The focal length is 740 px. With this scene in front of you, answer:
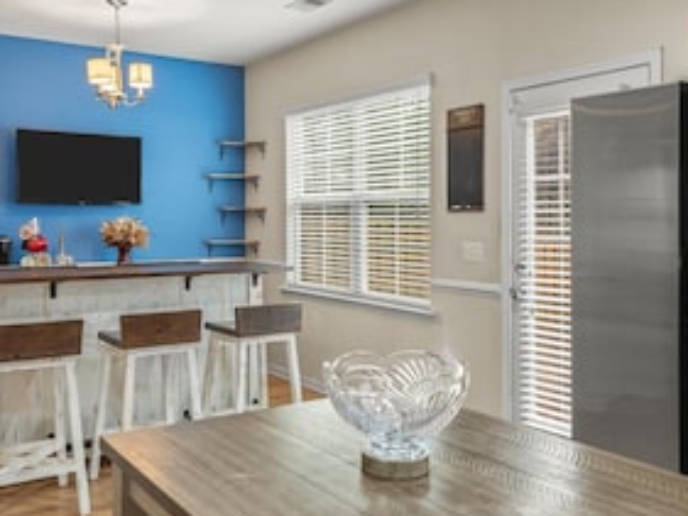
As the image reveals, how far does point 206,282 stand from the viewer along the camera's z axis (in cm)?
449

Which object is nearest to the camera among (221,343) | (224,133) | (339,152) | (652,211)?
(652,211)

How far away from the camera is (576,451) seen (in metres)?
1.59

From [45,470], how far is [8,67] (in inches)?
135

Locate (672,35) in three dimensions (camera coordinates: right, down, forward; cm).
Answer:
(143, -98, 325)

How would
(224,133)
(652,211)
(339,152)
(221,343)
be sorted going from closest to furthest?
(652,211), (221,343), (339,152), (224,133)

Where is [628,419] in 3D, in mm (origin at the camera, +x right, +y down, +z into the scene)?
(942, 531, 2549)

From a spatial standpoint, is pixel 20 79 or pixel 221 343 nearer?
pixel 221 343

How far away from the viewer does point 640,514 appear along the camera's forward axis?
1.26 meters

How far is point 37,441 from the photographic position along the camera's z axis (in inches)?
153

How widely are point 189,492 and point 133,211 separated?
17.0 feet

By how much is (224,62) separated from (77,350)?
383cm

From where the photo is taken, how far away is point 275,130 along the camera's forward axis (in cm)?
628

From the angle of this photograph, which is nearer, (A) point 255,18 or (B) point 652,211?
(B) point 652,211

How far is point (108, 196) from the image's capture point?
598cm

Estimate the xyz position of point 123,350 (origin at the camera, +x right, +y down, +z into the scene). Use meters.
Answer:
(-1.12, 0.46, 3.73)

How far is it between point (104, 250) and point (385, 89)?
108 inches

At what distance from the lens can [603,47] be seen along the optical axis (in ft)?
11.6

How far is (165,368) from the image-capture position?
14.4ft

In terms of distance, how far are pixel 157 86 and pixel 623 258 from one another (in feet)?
15.6

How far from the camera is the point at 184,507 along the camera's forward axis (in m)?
1.25

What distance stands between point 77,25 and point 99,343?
258cm

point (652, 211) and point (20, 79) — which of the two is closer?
point (652, 211)
